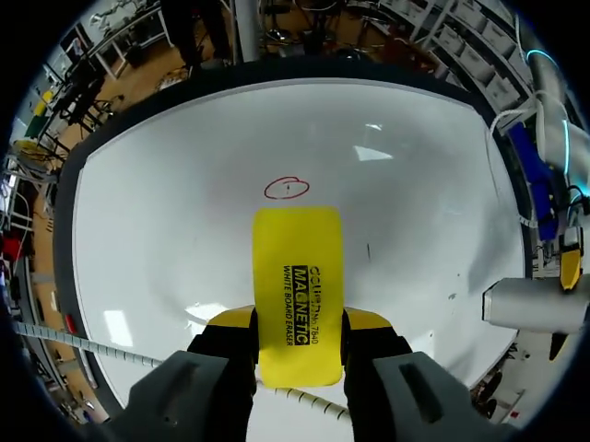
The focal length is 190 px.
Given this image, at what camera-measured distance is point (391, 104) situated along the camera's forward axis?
22.2 cm

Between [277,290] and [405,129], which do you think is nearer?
[277,290]

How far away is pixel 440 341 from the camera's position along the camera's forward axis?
170mm

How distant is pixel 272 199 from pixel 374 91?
0.225m

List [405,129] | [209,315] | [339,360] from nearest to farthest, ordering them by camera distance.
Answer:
1. [339,360]
2. [209,315]
3. [405,129]

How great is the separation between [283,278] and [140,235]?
19.3 cm

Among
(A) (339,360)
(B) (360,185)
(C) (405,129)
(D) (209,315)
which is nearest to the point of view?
(A) (339,360)

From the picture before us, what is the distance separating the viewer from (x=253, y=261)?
0.093 meters

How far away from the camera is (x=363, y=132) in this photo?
0.207m

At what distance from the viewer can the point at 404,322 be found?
173mm

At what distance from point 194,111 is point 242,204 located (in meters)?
0.157

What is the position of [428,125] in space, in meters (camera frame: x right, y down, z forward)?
(0.197, -0.154, 0.222)

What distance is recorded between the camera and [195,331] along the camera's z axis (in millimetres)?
157

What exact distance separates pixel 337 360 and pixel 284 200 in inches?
5.71

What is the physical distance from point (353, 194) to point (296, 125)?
0.102m

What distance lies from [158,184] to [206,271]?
12.0 centimetres

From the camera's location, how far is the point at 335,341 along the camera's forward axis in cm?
8.6

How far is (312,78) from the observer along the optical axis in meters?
0.220

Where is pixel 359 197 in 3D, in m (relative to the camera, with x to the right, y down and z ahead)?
(0.061, -0.029, 0.192)

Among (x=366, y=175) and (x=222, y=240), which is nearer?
(x=222, y=240)

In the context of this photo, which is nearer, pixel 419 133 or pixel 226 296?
pixel 226 296

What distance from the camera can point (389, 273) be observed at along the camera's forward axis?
0.181 metres

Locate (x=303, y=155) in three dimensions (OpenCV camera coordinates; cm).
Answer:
(0.4, -7.4, 19.6)
